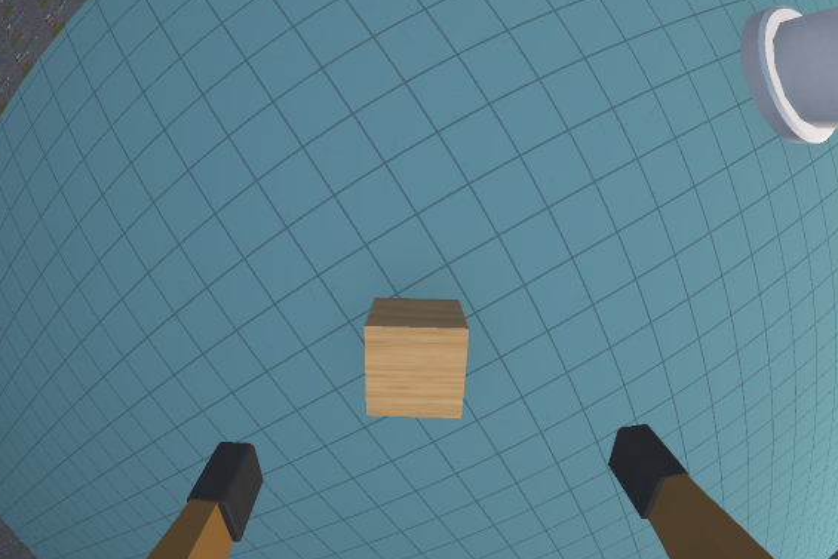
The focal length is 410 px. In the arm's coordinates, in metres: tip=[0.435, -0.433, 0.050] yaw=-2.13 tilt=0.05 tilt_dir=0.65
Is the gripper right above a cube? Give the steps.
Cube: pixel (416, 358)
Where the gripper would land: (434, 362)
Offset right in the image ~ -0.007 m
Offset up in the image ~ 0.002 m
Image right, in the arm's axes = (cos(yaw), sin(yaw)) = (cos(-2.13), sin(-2.13)) = (-0.531, -0.848)
Image up, in the arm's axes = (-sin(yaw), cos(yaw)) = (0.848, -0.531)
Move = offset right * image right + offset up * image up = -0.007 * (-0.531, -0.848) + 0.002 * (0.848, -0.531) = (0.005, 0.005) m
Target = tip + move = (0.435, -0.433) + (0.005, 0.005) = (0.440, -0.428) m
Distance to move = sqrt(0.005**2 + 0.005**2) = 0.007 m
Lined up (within 0.02 m)? 0.007 < 0.02, so yes
